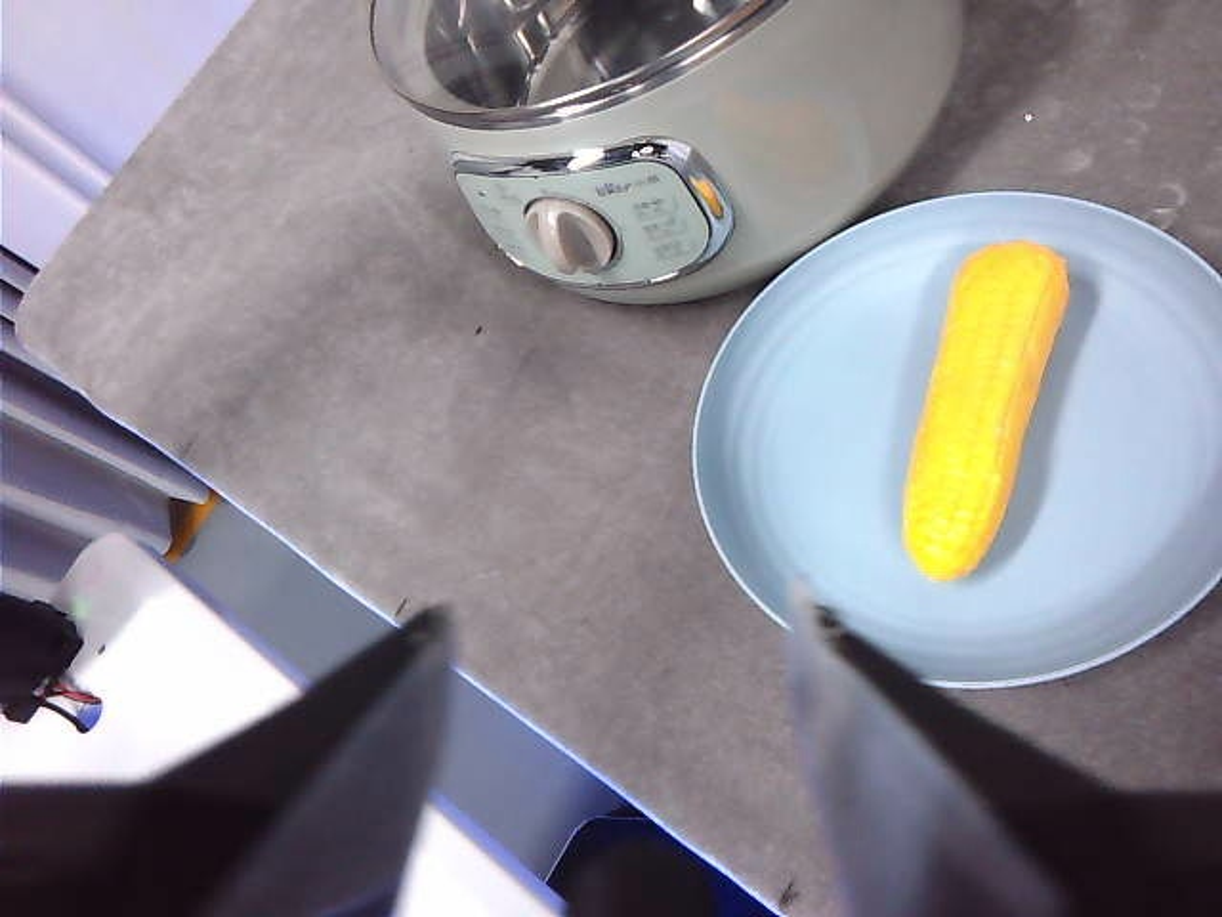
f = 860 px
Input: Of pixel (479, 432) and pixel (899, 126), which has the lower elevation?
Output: Pixel (479, 432).
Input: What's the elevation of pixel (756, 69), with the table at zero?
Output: About 12 cm.
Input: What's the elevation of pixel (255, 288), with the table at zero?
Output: About 0 cm.
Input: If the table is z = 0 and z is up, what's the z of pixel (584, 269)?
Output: About 7 cm.
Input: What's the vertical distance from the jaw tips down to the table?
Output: About 21 cm.
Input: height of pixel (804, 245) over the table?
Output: About 3 cm.
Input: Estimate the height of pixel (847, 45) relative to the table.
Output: About 10 cm.
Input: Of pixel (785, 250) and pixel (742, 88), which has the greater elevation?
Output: Pixel (742, 88).
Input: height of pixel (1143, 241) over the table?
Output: About 2 cm.
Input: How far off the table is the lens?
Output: About 32 cm.
